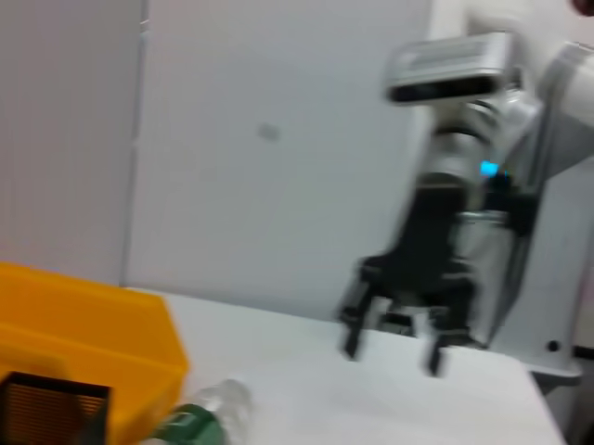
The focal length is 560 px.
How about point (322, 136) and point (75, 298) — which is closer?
point (75, 298)

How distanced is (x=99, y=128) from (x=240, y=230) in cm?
25.3

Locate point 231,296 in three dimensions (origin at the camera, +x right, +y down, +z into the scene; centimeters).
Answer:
(-9.4, 11.4, 89.6)

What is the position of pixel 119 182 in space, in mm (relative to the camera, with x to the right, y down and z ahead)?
(-252, -63, 834)

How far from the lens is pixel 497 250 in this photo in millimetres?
2053

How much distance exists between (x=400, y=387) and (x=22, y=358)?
0.423 m

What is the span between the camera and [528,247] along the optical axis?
1947 millimetres

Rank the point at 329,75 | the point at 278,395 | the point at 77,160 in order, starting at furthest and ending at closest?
1. the point at 329,75
2. the point at 77,160
3. the point at 278,395

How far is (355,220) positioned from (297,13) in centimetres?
30.8

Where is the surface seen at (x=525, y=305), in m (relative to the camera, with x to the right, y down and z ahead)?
(0.817, 0.282, 1.986)

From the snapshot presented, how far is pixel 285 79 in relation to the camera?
2.683ft

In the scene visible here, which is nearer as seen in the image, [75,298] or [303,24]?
[75,298]

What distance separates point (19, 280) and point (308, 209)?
1.411ft

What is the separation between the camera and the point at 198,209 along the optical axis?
2.865 feet

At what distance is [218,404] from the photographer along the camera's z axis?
1.546 ft

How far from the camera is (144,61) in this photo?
833 mm

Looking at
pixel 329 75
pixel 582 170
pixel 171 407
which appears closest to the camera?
pixel 171 407

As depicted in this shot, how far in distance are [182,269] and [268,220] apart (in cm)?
16.1

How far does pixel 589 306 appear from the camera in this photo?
230.6 centimetres

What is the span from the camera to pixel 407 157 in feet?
2.717

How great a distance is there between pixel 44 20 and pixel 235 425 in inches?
17.75

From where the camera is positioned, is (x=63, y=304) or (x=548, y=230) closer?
(x=63, y=304)

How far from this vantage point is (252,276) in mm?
886
